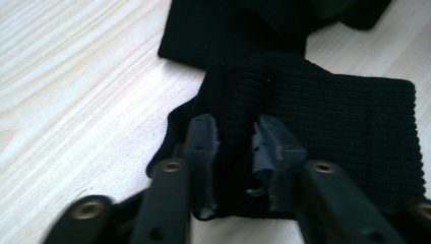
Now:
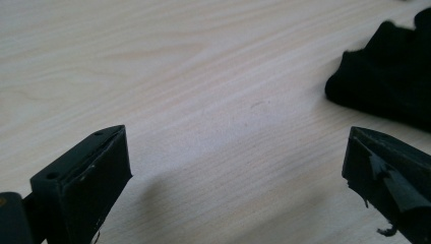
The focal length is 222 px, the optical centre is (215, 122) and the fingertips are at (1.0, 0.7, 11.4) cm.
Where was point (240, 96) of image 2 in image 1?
[60, 190]
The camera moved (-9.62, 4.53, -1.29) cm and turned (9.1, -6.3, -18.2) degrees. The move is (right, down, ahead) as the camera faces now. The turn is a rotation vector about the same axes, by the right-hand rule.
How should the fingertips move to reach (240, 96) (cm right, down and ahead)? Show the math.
Same point in image 1: (60, 190)
Lens distortion: small
With the camera's turn undone = (60, 190) rotated by (-9.1, 6.3, 18.2) degrees = (70, 176)
Disparity in x = 70 - 240 = -170 px
Pixels from centre = 70 - 215 = -145 px
Depth = (focal length · move right - pixels from centre · move ahead) / disparity = (222 · (-9.62) - (-145) · (-1.29)) / (-170) = (-2135.64 - 187.05) / (-170) = -2322.69 / (-170) = 13.7 cm
Right of the camera = (x - centre x) · depth / focal length = (240 - 215) · 13.7 / 222 = 1.5 cm
Down from the camera = (y - centre y) · depth / focal length = (96 - 122) · 13.7 / 222 = -1.6 cm
From the fingertips = (right, down, depth) - fingertips = (1.5, -1.6, 13.7) - (1.0, 0.7, 11.4) = (0.5, -2.3, 2.3) cm
Would the fingertips close on that exact spot? no
